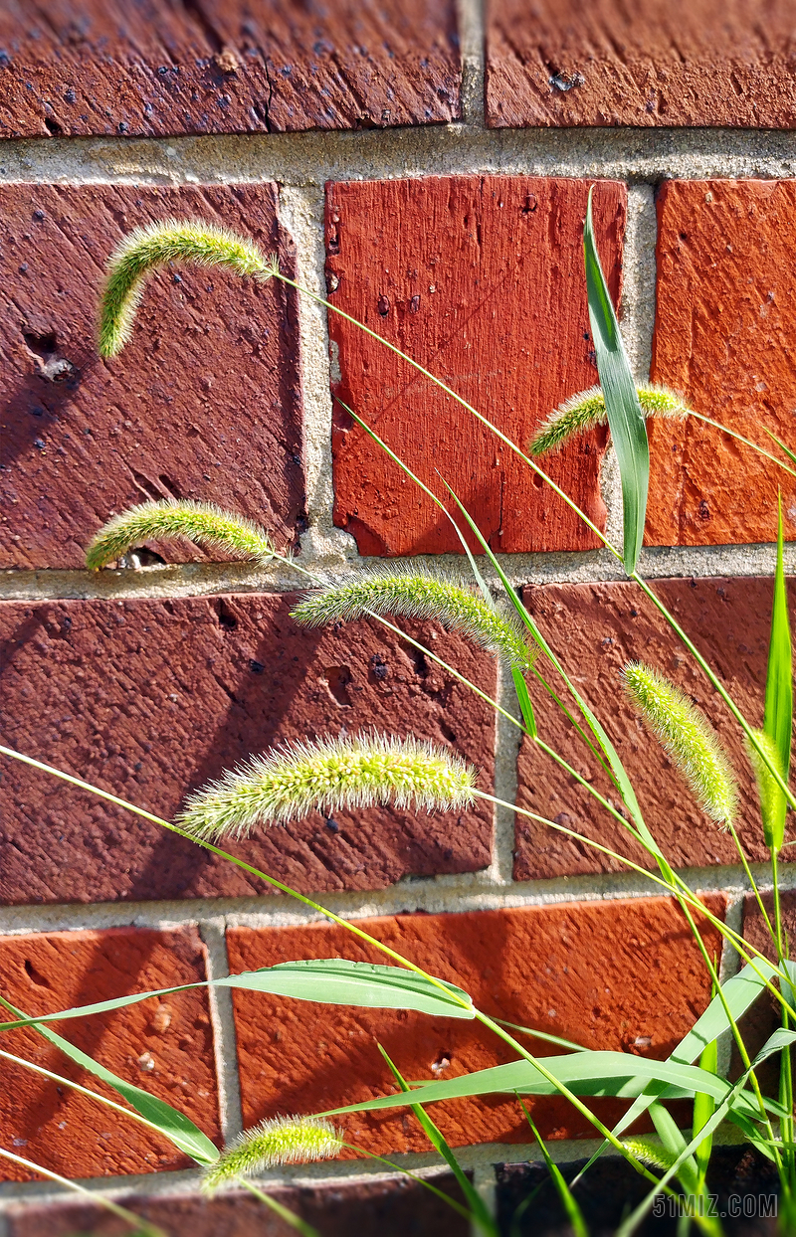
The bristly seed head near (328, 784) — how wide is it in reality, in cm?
1.7 cm
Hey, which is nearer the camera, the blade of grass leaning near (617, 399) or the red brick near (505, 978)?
the blade of grass leaning
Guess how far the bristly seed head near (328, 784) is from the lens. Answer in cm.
18.7 cm
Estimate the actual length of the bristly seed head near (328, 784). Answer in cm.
6.5 cm
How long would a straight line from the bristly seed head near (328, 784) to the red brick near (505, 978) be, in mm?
113 mm
